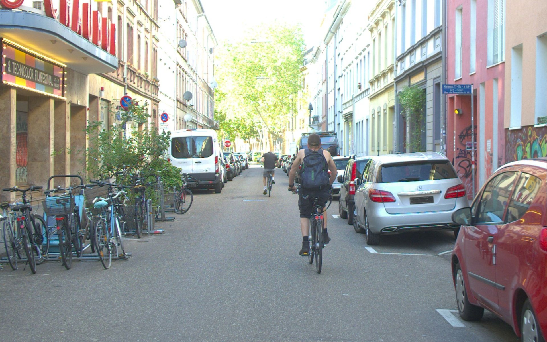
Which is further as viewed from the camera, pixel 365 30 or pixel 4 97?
pixel 365 30

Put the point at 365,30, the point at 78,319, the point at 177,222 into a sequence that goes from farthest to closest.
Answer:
the point at 365,30 > the point at 177,222 > the point at 78,319

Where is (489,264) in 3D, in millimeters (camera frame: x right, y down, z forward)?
(1775, 783, 7940)

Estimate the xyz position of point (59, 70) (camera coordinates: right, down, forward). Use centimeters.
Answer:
(-599, -272, 2751)

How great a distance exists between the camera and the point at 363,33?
6164cm

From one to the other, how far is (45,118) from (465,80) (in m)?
12.2

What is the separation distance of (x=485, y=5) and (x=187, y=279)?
17451mm

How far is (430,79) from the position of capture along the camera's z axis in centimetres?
3538

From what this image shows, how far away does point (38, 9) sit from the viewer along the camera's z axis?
22.0 meters

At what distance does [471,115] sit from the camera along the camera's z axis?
29018mm

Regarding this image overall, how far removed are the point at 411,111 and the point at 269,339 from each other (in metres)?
29.3

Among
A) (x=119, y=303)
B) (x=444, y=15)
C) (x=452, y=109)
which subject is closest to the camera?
(x=119, y=303)

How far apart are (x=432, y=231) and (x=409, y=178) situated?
966 mm

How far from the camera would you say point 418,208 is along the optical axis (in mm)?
16245

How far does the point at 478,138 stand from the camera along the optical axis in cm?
2902

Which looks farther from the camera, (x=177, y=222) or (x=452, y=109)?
(x=452, y=109)

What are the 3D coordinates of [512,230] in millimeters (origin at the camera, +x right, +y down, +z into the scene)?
(1814, 469, 7354)

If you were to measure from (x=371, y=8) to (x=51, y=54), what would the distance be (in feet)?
110

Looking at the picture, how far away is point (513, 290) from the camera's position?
7.16 meters

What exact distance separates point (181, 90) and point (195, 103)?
29.9 feet

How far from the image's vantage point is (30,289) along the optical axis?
1121 centimetres

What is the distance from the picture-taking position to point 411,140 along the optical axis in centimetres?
4152

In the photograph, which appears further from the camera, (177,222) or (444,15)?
(444,15)
